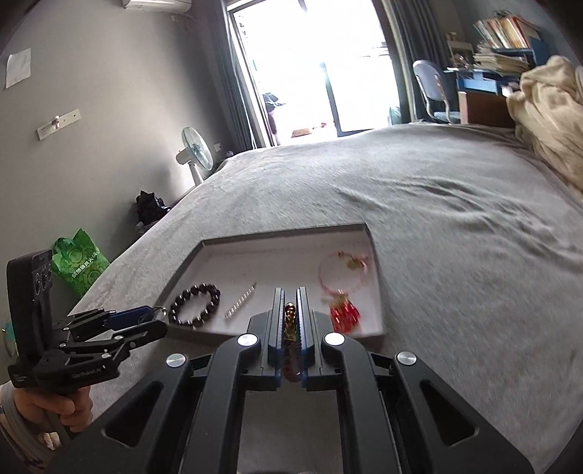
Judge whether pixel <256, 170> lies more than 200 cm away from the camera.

Nope

